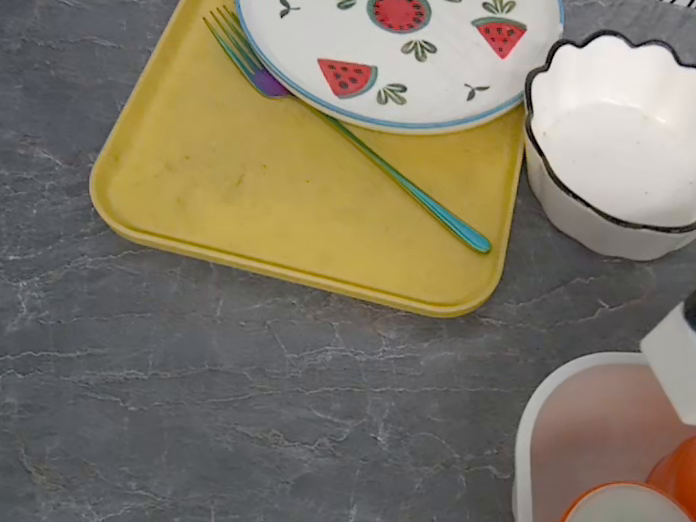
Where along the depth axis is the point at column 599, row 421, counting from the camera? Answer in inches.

12.1 in.

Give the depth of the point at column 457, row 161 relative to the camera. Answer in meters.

0.421 m.

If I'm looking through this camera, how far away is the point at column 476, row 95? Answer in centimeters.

43.7 cm.

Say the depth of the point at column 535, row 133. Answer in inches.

16.3 in.

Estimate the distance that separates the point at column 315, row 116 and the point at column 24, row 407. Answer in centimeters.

21.7 cm.

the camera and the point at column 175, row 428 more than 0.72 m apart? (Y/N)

N.

